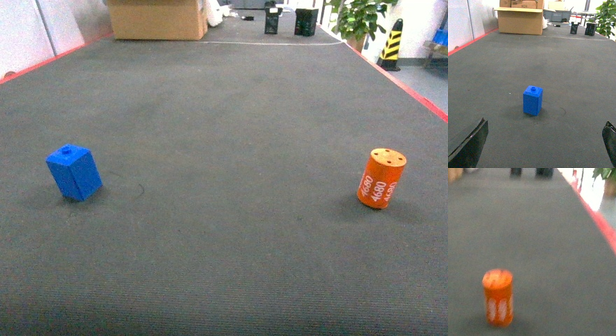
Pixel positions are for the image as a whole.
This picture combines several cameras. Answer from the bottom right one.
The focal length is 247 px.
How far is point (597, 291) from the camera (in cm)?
48.7
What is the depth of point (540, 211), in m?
0.95
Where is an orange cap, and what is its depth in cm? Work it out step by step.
Location: (497, 297)
Edges: (484, 297), (512, 297)
Size in pixels = 512 − 484 = 28 px
Real size ≈ 4.2 cm
Distance = focal length × real size / size in pixels = 247 × 4.2 / 28 = 37.1 cm
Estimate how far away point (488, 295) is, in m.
0.36
